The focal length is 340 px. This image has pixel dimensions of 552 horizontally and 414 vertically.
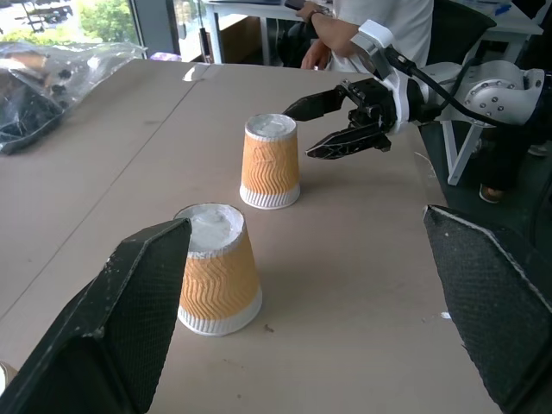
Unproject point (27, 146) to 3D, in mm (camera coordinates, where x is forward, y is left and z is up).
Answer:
(470, 349, 87)

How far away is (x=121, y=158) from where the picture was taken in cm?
45.0

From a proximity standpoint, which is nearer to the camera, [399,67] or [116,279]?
[116,279]

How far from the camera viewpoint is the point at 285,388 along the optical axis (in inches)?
9.30

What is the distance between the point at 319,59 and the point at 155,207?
0.90 metres

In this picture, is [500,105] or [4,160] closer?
[500,105]

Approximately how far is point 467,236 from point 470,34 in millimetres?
1113

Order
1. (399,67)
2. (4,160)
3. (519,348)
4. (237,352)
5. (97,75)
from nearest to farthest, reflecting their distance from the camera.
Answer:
(519,348) < (237,352) < (399,67) < (4,160) < (97,75)

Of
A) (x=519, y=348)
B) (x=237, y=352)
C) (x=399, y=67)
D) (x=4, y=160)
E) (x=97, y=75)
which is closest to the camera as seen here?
(x=519, y=348)

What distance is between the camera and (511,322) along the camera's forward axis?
65 millimetres

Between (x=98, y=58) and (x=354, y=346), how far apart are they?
0.68 m

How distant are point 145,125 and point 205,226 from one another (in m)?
0.35

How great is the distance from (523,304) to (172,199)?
0.36 meters

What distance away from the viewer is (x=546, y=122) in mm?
326

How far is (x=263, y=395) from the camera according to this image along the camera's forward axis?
233 mm

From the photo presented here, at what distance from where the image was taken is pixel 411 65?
0.32 meters

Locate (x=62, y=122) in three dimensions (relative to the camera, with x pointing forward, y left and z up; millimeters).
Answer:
(517, 329, 132)

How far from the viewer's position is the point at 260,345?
0.26m

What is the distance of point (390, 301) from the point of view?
289 mm

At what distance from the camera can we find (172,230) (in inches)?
3.48

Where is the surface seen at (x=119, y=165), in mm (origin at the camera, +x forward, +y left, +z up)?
(438, 203, 56)

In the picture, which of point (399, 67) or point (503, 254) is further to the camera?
point (399, 67)

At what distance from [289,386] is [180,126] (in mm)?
405
